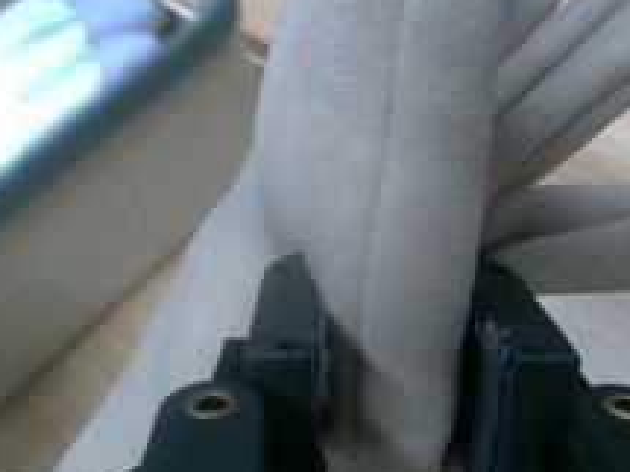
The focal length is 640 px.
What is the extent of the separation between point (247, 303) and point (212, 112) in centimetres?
15.9

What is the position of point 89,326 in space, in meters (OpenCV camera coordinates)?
(-0.097, 0.039, 0.274)

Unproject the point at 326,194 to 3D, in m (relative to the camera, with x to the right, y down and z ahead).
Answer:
(0.002, -0.006, 0.088)

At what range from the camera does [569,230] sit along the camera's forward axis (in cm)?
10.9

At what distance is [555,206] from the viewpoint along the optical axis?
11.0 centimetres

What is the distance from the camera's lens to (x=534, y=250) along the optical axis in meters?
0.106

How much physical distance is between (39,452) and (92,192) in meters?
0.105

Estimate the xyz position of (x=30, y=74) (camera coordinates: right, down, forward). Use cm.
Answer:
(-11.7, -6.6, 26.8)

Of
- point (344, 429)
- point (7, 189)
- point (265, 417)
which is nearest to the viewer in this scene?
point (265, 417)

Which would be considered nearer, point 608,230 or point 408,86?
point 408,86

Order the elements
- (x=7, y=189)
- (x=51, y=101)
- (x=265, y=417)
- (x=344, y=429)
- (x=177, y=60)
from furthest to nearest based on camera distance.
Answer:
(x=51, y=101) → (x=177, y=60) → (x=7, y=189) → (x=344, y=429) → (x=265, y=417)

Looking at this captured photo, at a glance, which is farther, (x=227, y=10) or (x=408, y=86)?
(x=227, y=10)

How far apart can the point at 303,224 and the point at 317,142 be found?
0.041 feet

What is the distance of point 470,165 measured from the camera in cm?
7.9

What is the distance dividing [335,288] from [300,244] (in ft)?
0.034

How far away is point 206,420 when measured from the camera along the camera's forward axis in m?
0.065

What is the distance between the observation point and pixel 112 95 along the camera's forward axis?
223 millimetres

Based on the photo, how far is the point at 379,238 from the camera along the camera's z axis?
8.2 centimetres

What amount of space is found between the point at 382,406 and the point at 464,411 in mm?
11

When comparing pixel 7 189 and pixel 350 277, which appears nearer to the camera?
pixel 350 277

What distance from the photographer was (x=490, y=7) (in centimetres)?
7.7

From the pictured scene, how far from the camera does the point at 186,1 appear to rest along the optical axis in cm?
31.5
